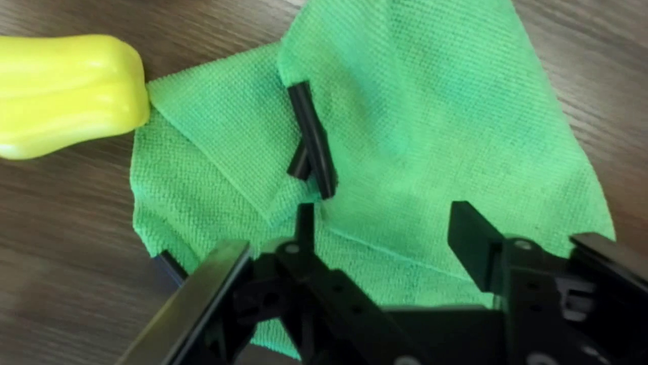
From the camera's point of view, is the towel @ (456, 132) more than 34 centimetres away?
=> nope
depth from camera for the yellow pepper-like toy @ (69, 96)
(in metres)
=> Maybe 0.143 metres.
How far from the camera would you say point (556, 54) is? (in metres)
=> Estimated at 0.181 metres.
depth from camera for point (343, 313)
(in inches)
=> 3.3 inches, roughly.
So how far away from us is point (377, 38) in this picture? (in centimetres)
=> It's roughly 16.3 centimetres from the lens.
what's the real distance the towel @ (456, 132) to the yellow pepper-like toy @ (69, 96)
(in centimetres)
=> That's roughly 16.5 centimetres.
